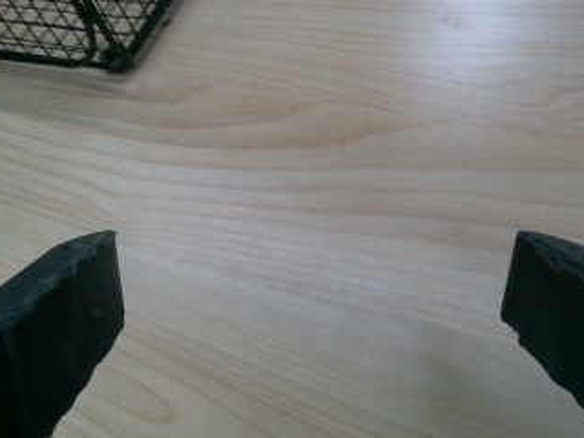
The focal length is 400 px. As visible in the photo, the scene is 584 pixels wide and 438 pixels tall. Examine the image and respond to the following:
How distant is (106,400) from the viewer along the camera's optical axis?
12.5 cm

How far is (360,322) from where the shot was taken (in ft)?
0.418

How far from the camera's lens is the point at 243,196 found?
0.155 m

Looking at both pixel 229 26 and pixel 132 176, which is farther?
pixel 229 26

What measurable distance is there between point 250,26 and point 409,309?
0.521 feet

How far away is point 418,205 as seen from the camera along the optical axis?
0.144m

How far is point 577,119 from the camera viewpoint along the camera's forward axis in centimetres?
15.3

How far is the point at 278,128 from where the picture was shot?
168mm

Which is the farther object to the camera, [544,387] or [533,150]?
[533,150]

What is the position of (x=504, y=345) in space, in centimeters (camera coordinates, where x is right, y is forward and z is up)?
(6.3, 12.0, -3.8)

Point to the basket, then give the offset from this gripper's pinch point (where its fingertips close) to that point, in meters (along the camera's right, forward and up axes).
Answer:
(39, 31), offset (-0.150, 0.108, 0.114)

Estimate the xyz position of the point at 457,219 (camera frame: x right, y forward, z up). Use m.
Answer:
(0.057, 0.140, 0.000)

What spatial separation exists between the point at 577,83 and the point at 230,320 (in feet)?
0.536

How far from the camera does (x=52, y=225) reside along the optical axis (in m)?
0.159

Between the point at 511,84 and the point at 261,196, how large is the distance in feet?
0.369

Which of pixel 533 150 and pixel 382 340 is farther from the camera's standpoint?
pixel 533 150

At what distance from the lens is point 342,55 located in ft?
0.605

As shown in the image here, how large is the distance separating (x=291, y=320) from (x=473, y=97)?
11.6 cm
